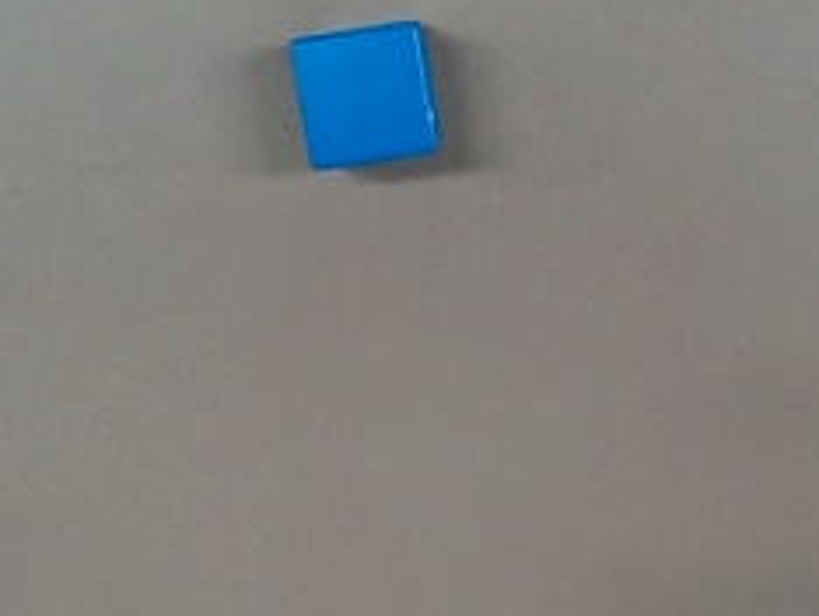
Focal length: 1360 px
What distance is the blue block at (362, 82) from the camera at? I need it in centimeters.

51.1

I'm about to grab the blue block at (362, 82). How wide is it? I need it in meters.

0.050

